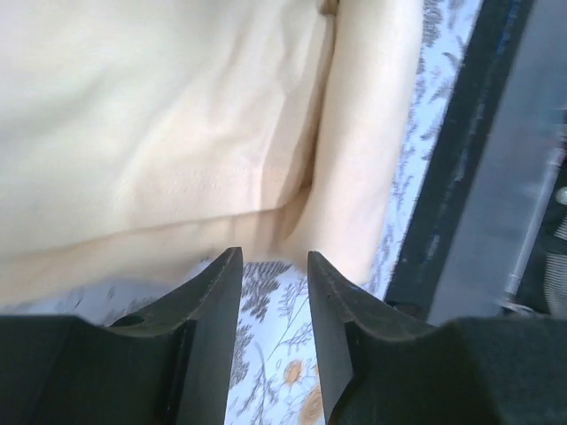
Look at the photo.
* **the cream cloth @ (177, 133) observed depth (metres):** 0.145
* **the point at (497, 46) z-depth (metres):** 0.365
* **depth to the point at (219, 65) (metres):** 0.148
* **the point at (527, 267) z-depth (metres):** 0.774
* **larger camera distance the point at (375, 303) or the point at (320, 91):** point at (320, 91)
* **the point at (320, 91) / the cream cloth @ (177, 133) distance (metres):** 0.078
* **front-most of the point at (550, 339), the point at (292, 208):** point at (550, 339)
